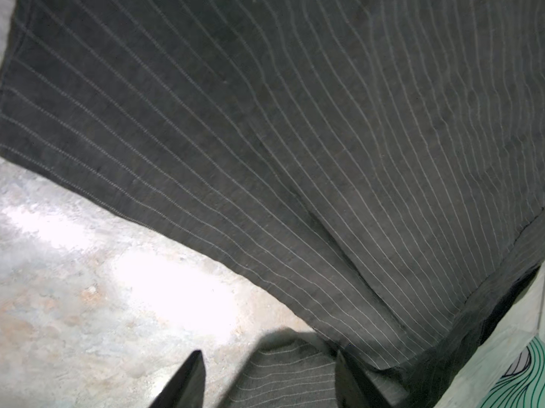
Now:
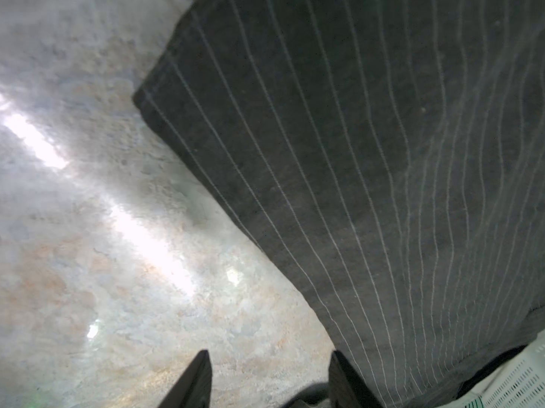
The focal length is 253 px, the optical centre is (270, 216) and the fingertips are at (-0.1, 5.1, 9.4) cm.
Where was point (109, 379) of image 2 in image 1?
[98, 391]
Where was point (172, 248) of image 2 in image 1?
[97, 278]
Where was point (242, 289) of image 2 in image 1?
[173, 292]
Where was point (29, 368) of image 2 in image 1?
[32, 394]
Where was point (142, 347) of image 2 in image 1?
[113, 359]
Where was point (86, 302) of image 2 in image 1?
[52, 334]
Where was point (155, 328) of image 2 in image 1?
[115, 342]
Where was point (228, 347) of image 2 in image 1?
[189, 344]
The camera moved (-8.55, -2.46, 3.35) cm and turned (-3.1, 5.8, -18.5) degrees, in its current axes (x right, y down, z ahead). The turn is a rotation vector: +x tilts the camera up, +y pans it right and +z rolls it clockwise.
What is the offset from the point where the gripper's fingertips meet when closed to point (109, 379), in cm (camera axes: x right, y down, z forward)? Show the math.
Same point in image 1: (98, 391)
Lens distortion: small
With the camera's turn undone = (98, 391) rotated by (3.1, -5.8, 18.5) degrees = (15, 316)
Disparity in x = 15 - 109 = -94 px
Pixels from centre = 15 - 270 = -255 px
Depth = (focal length × move right - pixels from centre × move ahead) / disparity = (253 × (-8.55) - (-255) × 3.35) / (-94) = (-2163.15 - (-854.25)) / (-94) = -1308.9 / (-94) = 13.9 cm
Right of the camera ≈ -8.9 cm
Down from the camera ≈ 8.4 cm
From the fingertips = (right, down, depth) - fingertips = (-8.9, 8.4, 13.9) - (-0.1, 5.1, 9.4) = (-8.8, 3.3, 4.5) cm
Would closing now pinch that exact spot? no
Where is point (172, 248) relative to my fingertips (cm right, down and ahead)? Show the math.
Same point in image 1: (97, 278)
Lens distortion: small
With the camera's turn undone = (97, 278) rotated by (3.1, -5.8, 18.5) degrees = (48, 202)
Disparity in x = 48 - 172 = -124 px
Pixels from centre = 48 - 270 = -222 px
Depth = (focal length × move right - pixels from centre × move ahead) / disparity = (253 × (-8.55) - (-222) × 3.35) / (-124) = (-2163.15 - (-743.7)) / (-124) = -1419.45 / (-124) = 11.4 cm
Right of the camera = (x - centre x) × depth / focal length = (172 - 270) × 11.4 / 253 = -4.4 cm
Down from the camera = (y - centre y) × depth / focal length = (248 - 216) × 11.4 / 253 = 1.4 cm
From the fingertips = (right, down, depth) - fingertips = (-4.4, 1.4, 11.4) - (-0.1, 5.1, 9.4) = (-4.3, -3.7, 2.0) cm
Would closing now pinch that exact spot? no
